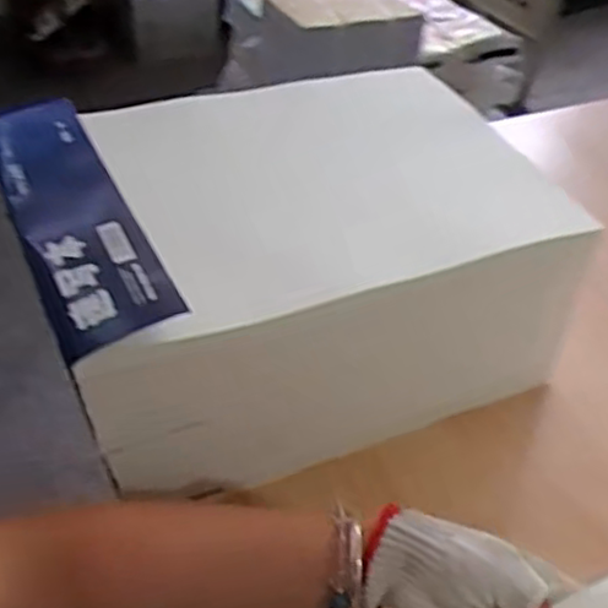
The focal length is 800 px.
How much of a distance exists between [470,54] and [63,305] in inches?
65.26

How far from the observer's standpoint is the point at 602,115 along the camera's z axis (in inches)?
40.97

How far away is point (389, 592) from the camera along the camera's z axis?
0.45 m

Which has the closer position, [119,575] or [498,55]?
[119,575]

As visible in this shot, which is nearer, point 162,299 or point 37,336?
point 162,299

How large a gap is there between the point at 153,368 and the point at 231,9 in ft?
5.74

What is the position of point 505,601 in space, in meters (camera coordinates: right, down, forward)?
(0.109, 0.160, 0.420)

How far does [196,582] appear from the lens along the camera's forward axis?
43.1 centimetres

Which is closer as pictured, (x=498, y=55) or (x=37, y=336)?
(x=37, y=336)

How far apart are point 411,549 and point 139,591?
0.15 metres

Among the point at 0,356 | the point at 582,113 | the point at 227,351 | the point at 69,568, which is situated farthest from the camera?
the point at 0,356

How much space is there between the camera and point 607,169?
106.9cm

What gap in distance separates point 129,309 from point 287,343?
0.09 m

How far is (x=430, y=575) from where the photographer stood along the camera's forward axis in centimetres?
43.6

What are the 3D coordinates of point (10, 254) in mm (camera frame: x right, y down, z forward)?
(-661, -111, 1867)

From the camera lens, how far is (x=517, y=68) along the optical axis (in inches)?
78.62

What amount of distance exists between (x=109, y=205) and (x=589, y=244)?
0.32m

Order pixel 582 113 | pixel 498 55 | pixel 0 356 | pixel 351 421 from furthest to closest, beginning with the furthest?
pixel 498 55
pixel 0 356
pixel 582 113
pixel 351 421

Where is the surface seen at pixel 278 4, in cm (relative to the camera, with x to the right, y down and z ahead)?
(-5.3, -65.2, 177.6)

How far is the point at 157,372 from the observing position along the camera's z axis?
450 millimetres

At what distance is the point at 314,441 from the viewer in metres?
0.57

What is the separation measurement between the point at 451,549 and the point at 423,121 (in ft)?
1.12

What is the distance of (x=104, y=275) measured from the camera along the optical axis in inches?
18.31
